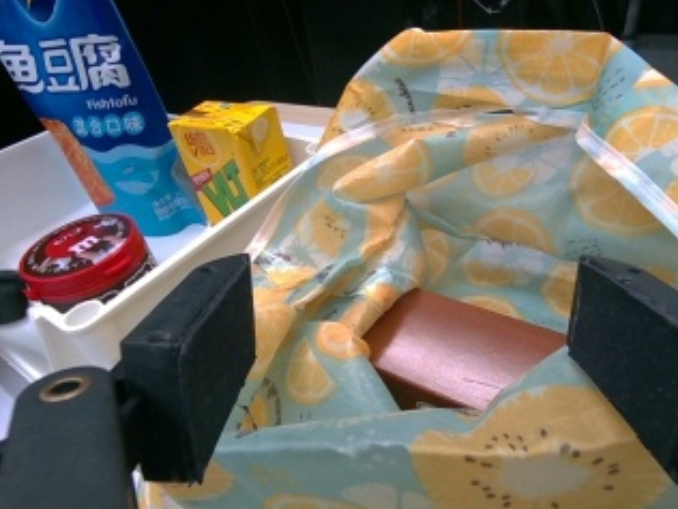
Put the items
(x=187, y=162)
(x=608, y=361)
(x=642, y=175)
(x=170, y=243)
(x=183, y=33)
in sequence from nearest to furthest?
1. (x=608, y=361)
2. (x=642, y=175)
3. (x=187, y=162)
4. (x=170, y=243)
5. (x=183, y=33)

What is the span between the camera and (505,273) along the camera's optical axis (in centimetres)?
29.0

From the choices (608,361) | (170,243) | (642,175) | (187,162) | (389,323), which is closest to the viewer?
(608,361)

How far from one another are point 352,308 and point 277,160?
157mm

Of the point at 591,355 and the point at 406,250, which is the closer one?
the point at 591,355

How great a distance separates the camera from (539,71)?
19.8 centimetres

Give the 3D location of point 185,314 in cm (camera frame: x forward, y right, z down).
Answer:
(7.6, -2.4, 1.0)

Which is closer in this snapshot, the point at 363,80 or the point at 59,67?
the point at 363,80

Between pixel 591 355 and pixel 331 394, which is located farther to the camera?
pixel 331 394

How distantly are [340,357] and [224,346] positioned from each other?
0.334ft

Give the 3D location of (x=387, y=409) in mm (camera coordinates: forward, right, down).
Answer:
(170, 18, 57)

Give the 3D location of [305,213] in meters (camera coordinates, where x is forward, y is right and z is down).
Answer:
(0.237, -0.016, -0.021)

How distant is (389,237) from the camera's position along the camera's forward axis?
222mm

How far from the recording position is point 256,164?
310mm

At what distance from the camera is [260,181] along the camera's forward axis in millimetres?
315

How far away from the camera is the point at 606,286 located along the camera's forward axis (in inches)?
3.29

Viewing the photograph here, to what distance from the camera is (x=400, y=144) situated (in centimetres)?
22.6

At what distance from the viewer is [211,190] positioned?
0.340 metres

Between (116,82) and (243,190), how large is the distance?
4.97 inches

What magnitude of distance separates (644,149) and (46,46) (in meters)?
0.395

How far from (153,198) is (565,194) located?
31.4cm

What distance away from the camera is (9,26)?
1.190 feet

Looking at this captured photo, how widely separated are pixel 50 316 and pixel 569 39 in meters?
0.259
